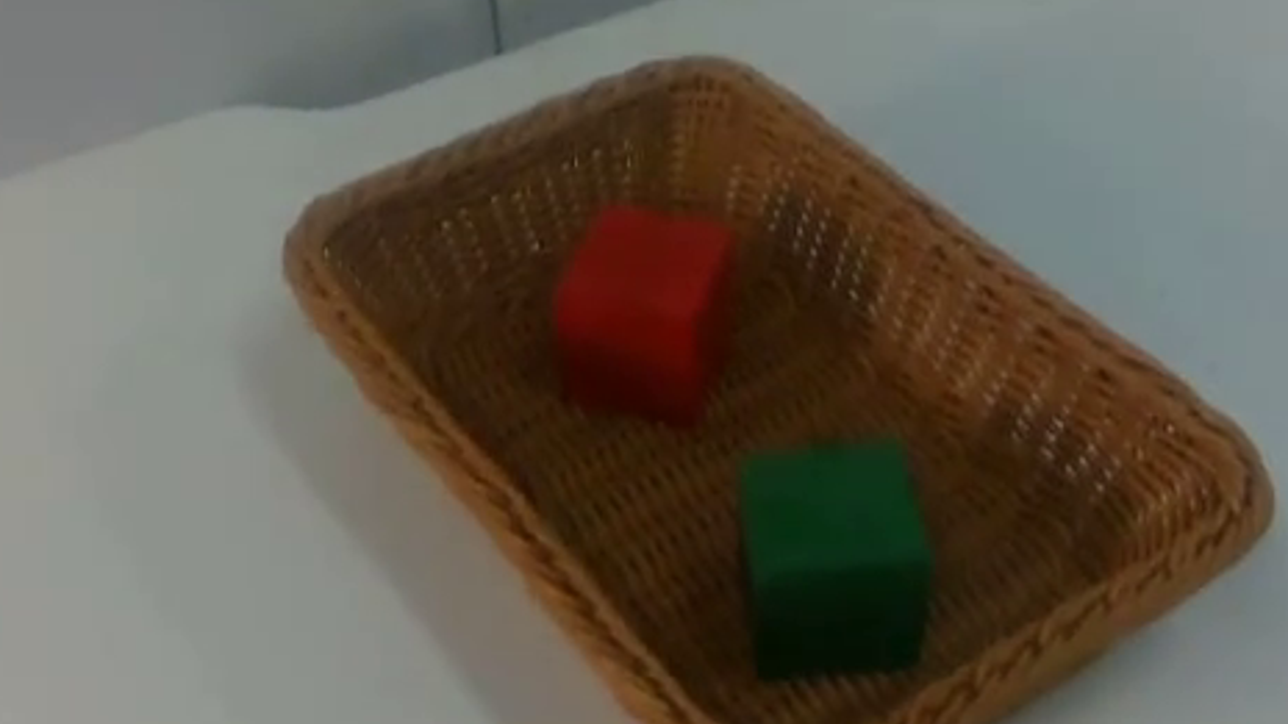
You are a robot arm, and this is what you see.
**Question:** If the camera pans right, will the brown wicker basket near [1089, 495] drift toward the middle of the frame?
1) no
2) yes
**Answer:** 2

**Question:** Tapping the brown wicker basket near [1089, 495] on its right edge sends it which way, away from the centre or toward the centre of the image?
1) away from the centre
2) toward the centre
**Answer:** 2

**Question:** Would you advise leaving a bigger empty area for the red cube near [645, 281] than for the brown wicker basket near [1089, 495] on a desk?
1) no
2) yes
**Answer:** 1

**Question:** Which one could be packed into the other's tight-fitting case, the red cube near [645, 281] or the brown wicker basket near [1089, 495]?
1) the red cube
2) the brown wicker basket
**Answer:** 1

